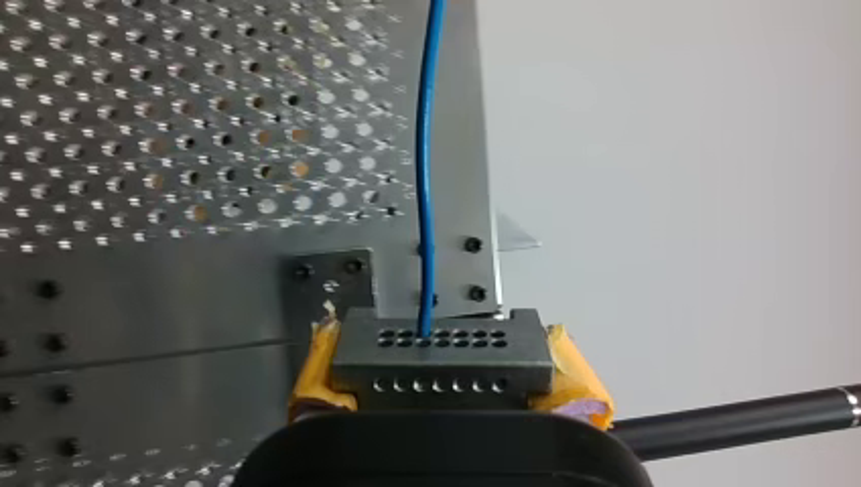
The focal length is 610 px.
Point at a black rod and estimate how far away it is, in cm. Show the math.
Position in the image: (742, 414)
Endpoints: (735, 404), (741, 444)
Span in the image = √((741 − 735)² + (444 − 404)²) = 40 px
Actual span ≈ 2.7 cm
Distance from the camera = focal length × actual span ÷ span in the image = 610 × 2.7 ÷ 40 = 41.2 cm
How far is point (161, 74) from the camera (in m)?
0.344
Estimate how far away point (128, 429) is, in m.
0.353
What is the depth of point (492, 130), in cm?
38.9
